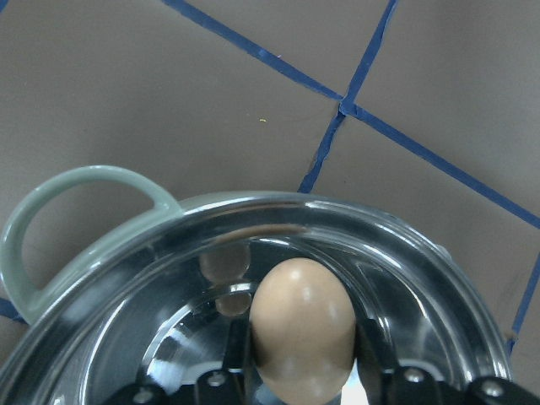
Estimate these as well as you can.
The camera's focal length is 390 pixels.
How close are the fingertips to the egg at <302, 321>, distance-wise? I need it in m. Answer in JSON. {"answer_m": 0.009}
